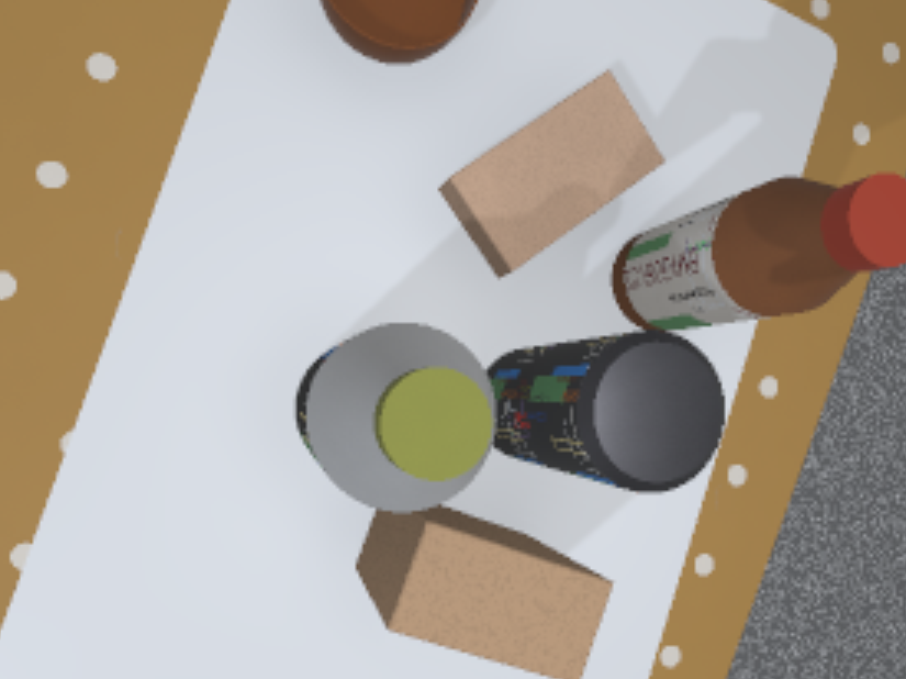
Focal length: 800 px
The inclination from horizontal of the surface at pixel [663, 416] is 0 deg.
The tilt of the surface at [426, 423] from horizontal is 0 deg.
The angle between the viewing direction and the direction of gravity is 14 deg.
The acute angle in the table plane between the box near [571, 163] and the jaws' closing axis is 37 deg.
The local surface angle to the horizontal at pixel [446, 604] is 0 deg.
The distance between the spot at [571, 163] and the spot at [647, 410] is 15.6 cm.
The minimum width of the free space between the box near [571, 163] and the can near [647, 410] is 3.4 cm.
